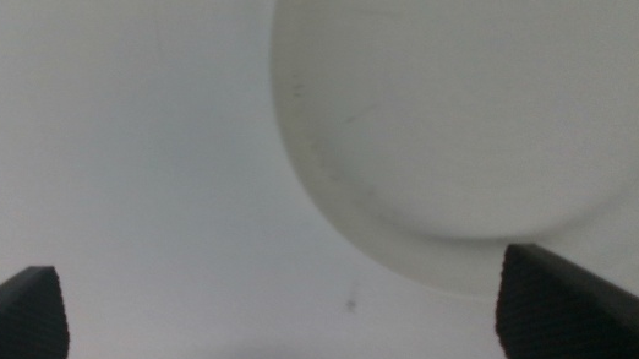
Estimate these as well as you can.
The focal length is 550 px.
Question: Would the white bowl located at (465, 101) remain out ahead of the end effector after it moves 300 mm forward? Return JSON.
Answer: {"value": false}

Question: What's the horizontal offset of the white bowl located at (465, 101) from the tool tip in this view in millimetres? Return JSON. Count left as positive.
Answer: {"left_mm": -79}

